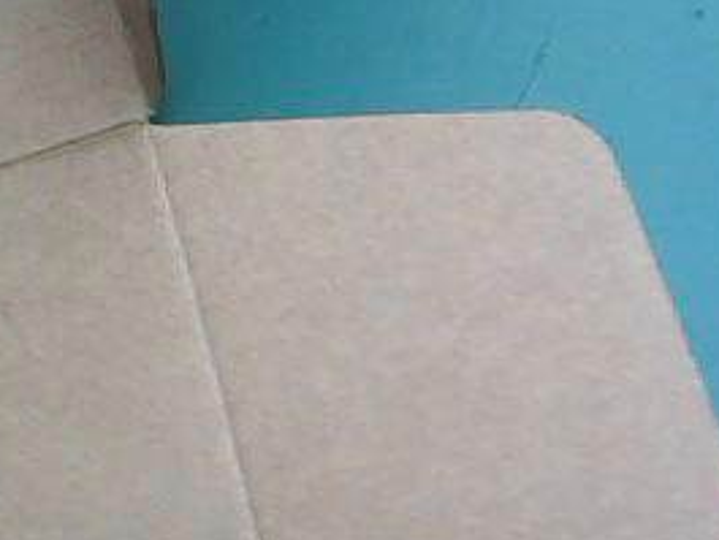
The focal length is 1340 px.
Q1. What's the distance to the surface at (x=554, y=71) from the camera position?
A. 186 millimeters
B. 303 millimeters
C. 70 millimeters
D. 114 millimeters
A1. B

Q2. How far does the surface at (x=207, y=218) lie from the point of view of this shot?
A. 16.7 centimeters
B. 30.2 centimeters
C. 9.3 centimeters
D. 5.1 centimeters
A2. B

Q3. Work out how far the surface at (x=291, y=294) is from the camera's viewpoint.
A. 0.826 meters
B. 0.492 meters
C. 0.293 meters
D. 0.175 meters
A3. C

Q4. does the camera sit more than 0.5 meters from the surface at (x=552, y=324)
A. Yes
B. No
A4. B

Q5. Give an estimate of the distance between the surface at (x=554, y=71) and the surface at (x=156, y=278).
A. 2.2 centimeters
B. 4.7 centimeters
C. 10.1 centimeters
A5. C

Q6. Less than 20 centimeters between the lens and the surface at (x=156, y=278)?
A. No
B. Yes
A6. A

